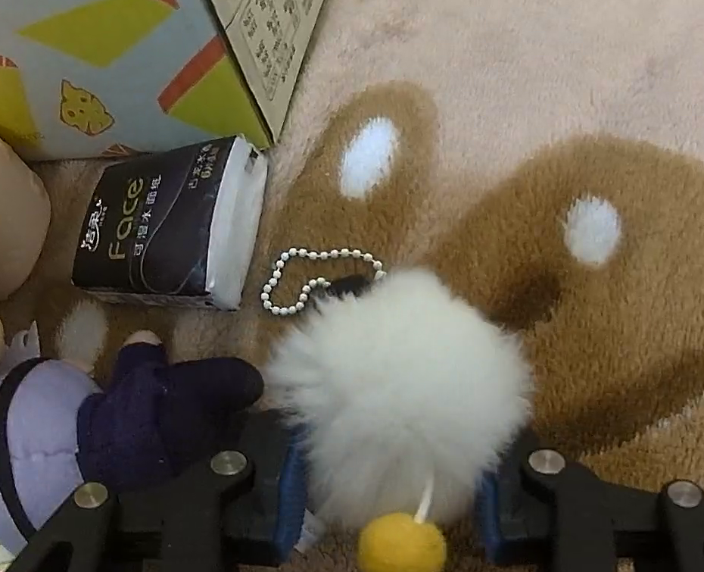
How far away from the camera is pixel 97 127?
0.463 feet

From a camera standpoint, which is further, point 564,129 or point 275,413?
point 564,129

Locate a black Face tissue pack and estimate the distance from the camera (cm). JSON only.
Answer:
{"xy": [169, 230], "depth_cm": 12.1}

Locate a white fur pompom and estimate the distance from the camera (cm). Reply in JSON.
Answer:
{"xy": [398, 397], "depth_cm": 8.6}

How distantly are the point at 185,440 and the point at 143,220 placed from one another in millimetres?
64

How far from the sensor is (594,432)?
0.356 feet

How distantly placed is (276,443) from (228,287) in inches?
1.88

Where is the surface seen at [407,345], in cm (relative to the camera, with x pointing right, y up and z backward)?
(1.1, -1.1, -9.0)

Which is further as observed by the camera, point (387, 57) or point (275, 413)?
point (387, 57)

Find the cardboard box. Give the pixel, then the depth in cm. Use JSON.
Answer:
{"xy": [85, 1], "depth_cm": 8.7}

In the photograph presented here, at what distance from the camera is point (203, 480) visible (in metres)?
0.077

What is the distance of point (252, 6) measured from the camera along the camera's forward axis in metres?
0.109

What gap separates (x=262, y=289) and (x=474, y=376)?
2.95 inches

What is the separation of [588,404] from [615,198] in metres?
0.063

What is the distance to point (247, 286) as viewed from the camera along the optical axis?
0.462ft

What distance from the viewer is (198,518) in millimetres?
68

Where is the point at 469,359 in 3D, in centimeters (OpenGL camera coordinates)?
(2.3, -1.5, -8.9)

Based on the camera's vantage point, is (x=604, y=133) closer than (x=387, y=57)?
Yes

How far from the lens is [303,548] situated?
0.382ft

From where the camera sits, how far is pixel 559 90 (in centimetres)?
13.9
